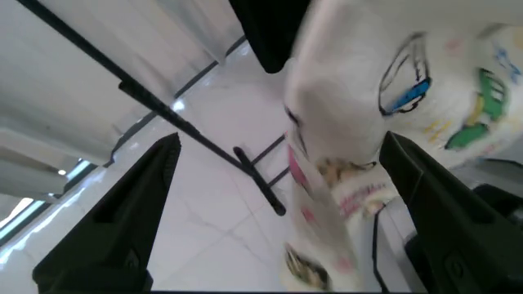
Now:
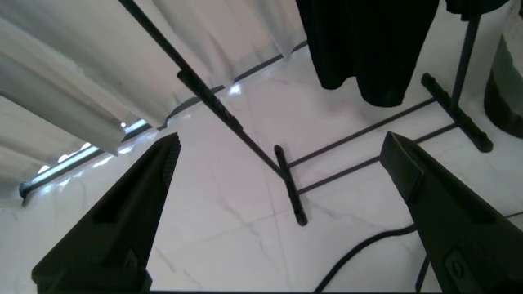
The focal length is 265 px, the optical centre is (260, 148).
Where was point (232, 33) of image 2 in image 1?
[161, 50]
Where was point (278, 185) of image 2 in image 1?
[247, 185]
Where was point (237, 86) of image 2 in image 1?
[179, 102]
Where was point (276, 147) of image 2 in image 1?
[235, 148]
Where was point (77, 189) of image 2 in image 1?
[22, 259]
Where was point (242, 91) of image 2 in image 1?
[185, 106]
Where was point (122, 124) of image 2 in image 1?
[61, 172]
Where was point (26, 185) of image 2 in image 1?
out of view
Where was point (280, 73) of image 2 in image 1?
[219, 79]
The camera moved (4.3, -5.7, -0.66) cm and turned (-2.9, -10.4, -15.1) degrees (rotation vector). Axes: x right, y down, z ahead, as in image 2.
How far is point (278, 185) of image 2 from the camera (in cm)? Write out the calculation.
Same point in image 1: (247, 185)
Lens distortion: small
With the camera's turn undone = (247, 185) rotated by (2.9, 10.4, 15.1) degrees = (287, 173)
Shift in y = 173 − 185 = -12 px
Pixels from centre = 173 − 148 = 25 px
Depth = (focal length × move down − pixels from centre × move ahead) ÷ shift = (265 × (-5.7) − 25 × (-0.66)) ÷ (-12) = (-1510.5 − (-16.5)) ÷ (-12) = -1494 ÷ (-12) = 124.5 cm
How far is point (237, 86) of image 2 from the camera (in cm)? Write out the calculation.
Same point in image 1: (179, 102)
Lens distortion: small
With the camera's turn undone = (179, 102) rotated by (2.9, 10.4, 15.1) degrees = (244, 77)
Shift in y = 77 − 86 = -9 px, too small to triangulate
Depth by eye ≈ 163.9 cm
